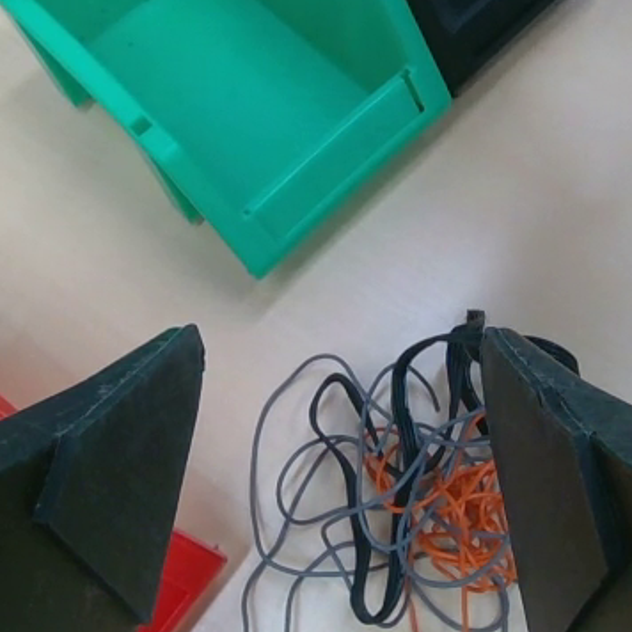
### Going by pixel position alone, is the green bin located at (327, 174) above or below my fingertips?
In the camera image, the green bin located at (327, 174) is above the fingertips.

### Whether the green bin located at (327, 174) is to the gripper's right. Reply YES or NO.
NO

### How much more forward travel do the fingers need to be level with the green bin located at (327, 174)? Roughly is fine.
Close to 13 centimetres.

